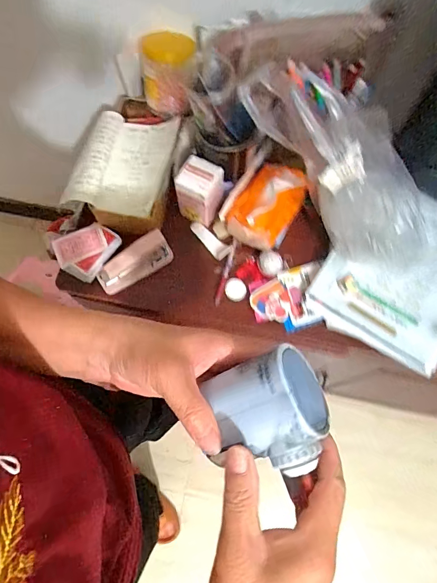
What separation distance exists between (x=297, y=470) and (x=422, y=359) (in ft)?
1.397

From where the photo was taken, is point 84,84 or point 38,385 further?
point 84,84

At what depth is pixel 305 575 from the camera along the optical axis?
0.643 feet

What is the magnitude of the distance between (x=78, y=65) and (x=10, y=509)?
2.545 feet

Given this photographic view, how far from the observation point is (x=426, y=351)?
1.843 feet

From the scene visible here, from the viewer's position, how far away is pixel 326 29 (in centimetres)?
47.4

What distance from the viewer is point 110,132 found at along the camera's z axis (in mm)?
650

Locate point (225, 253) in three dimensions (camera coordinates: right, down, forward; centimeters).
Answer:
(1.2, -6.4, 62.7)

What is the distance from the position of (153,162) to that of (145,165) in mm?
14

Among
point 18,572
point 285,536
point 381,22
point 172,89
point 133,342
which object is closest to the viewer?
point 18,572

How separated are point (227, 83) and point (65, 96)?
0.474 m

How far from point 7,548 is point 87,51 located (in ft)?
2.496

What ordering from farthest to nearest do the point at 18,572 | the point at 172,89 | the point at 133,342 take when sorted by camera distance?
the point at 172,89, the point at 133,342, the point at 18,572

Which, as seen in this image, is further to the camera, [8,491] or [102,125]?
[102,125]

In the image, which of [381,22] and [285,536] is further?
[381,22]

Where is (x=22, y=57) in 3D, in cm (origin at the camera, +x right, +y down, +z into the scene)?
(-38.2, -45.5, 71.9)

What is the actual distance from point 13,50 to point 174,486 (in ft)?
3.956

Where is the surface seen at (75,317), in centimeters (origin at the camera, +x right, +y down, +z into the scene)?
(-10.2, 1.9, 26.5)

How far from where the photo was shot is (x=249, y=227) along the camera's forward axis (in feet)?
1.918

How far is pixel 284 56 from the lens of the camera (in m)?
0.481

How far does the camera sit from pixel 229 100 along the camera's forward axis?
20.38 inches

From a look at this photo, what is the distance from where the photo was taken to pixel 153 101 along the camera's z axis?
63.4 cm

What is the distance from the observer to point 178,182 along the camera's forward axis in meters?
0.575
